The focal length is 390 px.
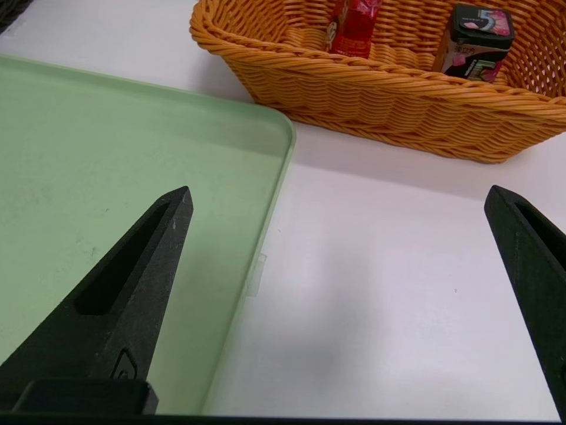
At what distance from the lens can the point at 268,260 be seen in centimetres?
26.2

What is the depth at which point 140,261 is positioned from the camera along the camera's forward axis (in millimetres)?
93

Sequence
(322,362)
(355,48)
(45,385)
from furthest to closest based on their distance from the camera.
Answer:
(355,48) → (322,362) → (45,385)

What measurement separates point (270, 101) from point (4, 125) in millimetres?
216

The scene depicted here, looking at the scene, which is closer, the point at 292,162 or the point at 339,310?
the point at 339,310

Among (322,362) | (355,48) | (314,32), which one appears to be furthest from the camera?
(314,32)

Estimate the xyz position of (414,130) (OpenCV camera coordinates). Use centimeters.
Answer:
(10.5, -6.5, 29.9)

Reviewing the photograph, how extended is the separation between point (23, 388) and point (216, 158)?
0.26 metres

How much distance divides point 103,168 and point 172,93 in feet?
0.29

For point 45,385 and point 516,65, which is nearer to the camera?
point 45,385

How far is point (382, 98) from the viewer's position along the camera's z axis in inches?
10.51

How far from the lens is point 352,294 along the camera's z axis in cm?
24.9

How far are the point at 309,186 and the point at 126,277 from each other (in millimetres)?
216

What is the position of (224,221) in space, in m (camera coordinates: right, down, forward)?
(-0.041, 0.006, 0.275)

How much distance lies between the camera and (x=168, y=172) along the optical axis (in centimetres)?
29.9

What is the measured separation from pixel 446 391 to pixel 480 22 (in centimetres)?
24.4

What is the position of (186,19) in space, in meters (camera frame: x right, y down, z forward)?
(-0.103, -0.207, 0.419)

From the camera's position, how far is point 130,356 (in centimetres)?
8.3

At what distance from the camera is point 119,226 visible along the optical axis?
27.2 centimetres

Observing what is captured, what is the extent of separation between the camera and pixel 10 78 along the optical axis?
0.35 m

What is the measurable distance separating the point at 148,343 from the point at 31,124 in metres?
0.30

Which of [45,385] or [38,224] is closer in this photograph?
[45,385]

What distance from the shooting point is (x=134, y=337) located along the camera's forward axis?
0.08 metres
